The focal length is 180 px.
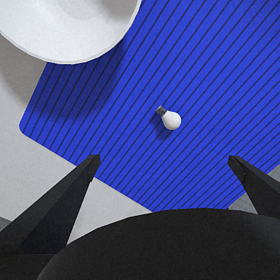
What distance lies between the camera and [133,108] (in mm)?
262

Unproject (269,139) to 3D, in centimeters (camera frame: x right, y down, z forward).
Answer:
(19.0, 0.0, 25.7)

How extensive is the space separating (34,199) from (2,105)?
0.567 feet

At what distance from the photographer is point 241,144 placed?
264mm

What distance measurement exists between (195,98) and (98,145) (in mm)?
161

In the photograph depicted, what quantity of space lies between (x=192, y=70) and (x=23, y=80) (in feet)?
0.763

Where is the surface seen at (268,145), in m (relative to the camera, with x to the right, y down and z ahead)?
(0.190, 0.007, 0.260)

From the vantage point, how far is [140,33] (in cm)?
22.5

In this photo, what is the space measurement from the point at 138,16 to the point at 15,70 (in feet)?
0.595

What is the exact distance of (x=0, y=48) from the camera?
0.253 m

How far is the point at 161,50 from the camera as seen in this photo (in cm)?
22.9

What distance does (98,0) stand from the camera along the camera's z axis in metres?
0.214

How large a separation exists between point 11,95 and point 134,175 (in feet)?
0.710

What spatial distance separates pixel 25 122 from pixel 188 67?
0.251m

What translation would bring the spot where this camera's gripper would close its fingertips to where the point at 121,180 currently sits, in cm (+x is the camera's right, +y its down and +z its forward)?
(-4.8, 5.5, 18.1)

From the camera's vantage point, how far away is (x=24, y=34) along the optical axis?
20.2cm

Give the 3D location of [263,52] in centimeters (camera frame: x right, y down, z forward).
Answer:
(15.3, -10.8, 21.6)

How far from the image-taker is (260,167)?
27.5 cm

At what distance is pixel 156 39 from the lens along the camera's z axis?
0.226 meters
